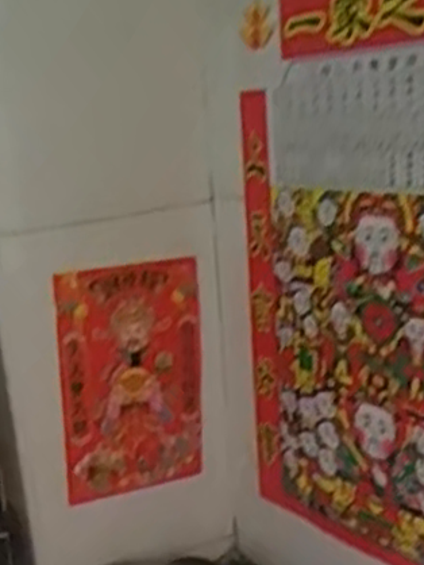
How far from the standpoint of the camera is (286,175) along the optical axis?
862 mm

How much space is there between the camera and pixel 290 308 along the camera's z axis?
0.882 metres

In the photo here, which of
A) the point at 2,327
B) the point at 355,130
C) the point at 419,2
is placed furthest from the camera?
the point at 2,327

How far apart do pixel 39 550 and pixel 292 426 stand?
308 millimetres

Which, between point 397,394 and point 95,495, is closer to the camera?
point 397,394

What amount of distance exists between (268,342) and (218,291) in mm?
87

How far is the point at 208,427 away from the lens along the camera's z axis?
1003 mm

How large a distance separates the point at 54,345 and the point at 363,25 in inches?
15.81

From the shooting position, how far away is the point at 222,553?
3.429ft

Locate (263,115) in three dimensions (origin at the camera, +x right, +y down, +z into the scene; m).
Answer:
(0.046, -0.151, 0.864)

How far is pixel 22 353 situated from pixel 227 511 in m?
0.327

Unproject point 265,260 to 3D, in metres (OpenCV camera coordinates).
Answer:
(0.052, -0.020, 0.904)

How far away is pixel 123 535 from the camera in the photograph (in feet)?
3.213

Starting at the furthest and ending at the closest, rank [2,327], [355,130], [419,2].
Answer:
[2,327] → [355,130] → [419,2]

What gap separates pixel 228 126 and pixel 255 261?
0.456 feet

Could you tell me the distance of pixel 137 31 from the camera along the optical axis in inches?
37.90

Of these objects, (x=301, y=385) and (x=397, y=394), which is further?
(x=301, y=385)

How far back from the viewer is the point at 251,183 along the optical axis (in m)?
0.895

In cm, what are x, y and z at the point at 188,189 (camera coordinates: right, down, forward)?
(-2.6, -9.5, 96.0)

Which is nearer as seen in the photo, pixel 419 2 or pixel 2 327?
pixel 419 2

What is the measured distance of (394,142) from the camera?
0.745 metres

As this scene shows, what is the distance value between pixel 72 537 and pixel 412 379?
0.420 metres

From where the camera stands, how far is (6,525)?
0.913 meters
